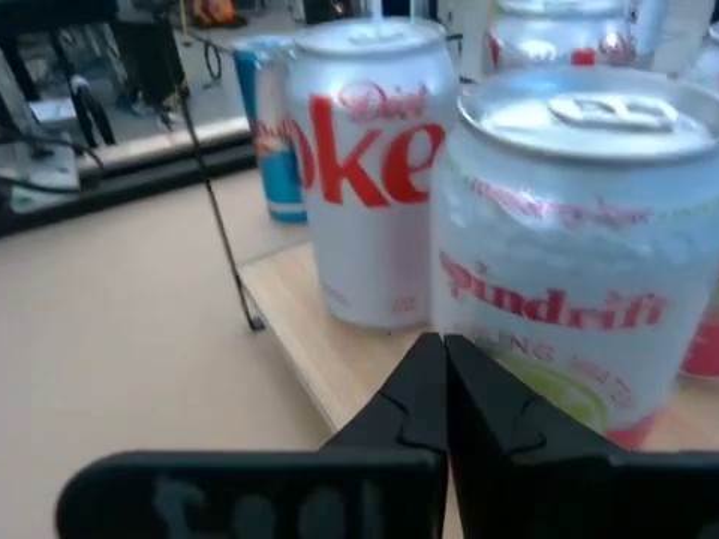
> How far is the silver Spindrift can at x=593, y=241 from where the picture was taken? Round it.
10 cm or so.
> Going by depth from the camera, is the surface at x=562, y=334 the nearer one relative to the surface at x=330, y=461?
no
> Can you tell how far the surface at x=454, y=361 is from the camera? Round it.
The camera is 9 cm from the surface at x=454, y=361.
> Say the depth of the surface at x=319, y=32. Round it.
Maybe 18 cm.
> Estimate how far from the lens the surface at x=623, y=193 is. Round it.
That's 10 cm.
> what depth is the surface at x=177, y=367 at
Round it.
I'd estimate 28 cm.
